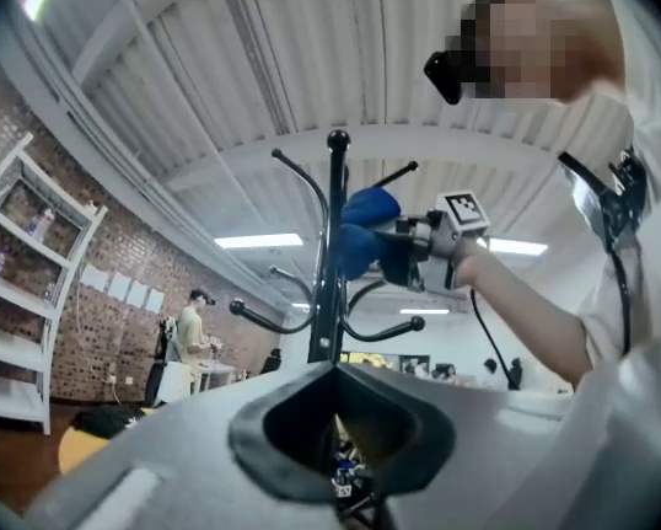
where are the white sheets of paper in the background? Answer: on the brick wall
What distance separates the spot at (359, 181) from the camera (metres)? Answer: 1.81
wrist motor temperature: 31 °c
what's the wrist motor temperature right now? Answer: the wrist motor is at 31 °c.
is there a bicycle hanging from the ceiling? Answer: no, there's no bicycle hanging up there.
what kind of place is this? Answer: a large indoor room, like a workshop
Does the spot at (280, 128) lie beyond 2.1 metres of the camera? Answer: No
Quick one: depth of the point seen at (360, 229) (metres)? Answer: 0.23
